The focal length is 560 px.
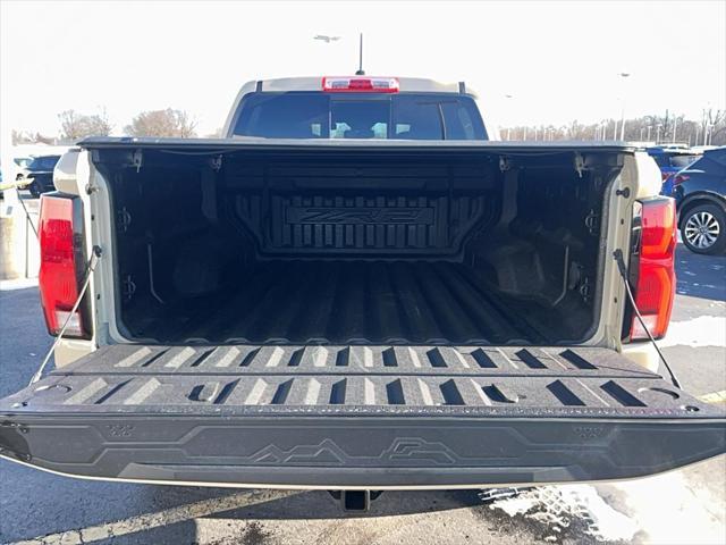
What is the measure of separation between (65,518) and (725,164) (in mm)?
11395

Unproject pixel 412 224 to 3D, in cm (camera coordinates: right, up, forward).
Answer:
(39, 38, 445)

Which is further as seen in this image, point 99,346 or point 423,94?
point 423,94

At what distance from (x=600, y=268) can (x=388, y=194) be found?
7.05 ft

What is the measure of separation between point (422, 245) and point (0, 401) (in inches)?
125

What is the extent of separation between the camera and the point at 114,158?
2.33 metres

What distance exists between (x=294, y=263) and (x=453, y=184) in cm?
136

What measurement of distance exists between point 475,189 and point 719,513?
2509 mm

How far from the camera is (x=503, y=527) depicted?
9.13ft

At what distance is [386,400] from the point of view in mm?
1935

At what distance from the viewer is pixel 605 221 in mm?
2385

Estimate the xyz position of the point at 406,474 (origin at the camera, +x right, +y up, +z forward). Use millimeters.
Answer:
(137, -634, 1771)

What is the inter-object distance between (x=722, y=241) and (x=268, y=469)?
10.7 meters

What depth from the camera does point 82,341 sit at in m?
2.36

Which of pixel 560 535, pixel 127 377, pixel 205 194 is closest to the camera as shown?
pixel 127 377

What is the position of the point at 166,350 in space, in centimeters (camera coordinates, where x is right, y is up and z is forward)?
(-87, -34, 248)

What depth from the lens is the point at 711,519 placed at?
2.88m

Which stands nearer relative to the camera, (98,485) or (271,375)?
(271,375)

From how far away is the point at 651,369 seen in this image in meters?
2.42

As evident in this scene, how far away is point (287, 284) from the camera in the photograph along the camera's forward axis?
12.7ft

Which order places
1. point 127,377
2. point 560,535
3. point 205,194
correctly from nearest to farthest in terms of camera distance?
1. point 127,377
2. point 560,535
3. point 205,194

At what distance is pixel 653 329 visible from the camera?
2.37 metres

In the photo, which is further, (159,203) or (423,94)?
(423,94)
